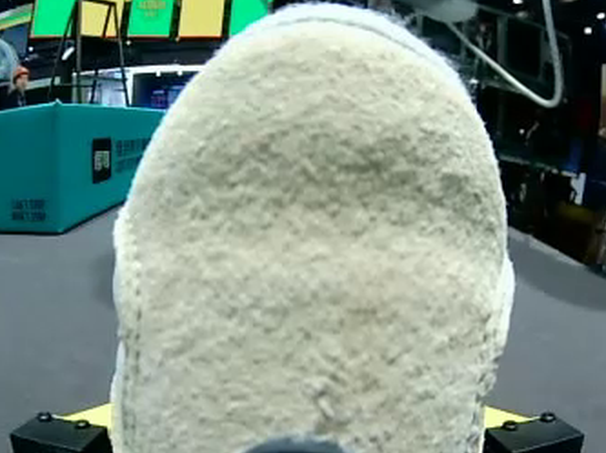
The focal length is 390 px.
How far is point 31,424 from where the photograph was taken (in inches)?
2.36

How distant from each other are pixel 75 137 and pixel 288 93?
1.347 ft

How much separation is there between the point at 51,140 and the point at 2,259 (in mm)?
131

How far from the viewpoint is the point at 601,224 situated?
249.5 cm

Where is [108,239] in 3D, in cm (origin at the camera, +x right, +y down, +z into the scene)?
(-19.5, 0.9, 35.3)

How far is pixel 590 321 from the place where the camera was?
0.236 metres

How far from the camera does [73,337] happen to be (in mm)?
177

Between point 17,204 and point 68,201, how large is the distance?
6.4 centimetres

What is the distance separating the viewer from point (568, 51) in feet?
6.810

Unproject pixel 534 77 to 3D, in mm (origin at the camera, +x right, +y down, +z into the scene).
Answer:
(1537, -1049, 2127)

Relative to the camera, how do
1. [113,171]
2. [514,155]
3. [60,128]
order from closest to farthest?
[60,128] → [113,171] → [514,155]

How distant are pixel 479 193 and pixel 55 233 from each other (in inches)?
16.39

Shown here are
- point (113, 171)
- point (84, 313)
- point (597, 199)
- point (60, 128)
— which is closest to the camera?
point (84, 313)

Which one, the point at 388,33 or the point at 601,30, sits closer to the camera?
the point at 388,33

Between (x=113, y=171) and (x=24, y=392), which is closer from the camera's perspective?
(x=24, y=392)

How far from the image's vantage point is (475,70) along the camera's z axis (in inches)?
84.14

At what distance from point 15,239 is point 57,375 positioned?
27.5cm

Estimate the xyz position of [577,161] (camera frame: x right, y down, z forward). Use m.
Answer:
(2.168, -0.578, 2.472)

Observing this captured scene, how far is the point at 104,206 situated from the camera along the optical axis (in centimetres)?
45.8

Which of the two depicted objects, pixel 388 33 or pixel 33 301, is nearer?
pixel 388 33

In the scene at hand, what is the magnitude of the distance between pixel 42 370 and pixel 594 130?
3.647 meters

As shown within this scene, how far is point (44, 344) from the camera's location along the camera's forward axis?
0.543ft

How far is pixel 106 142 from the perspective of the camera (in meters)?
0.446
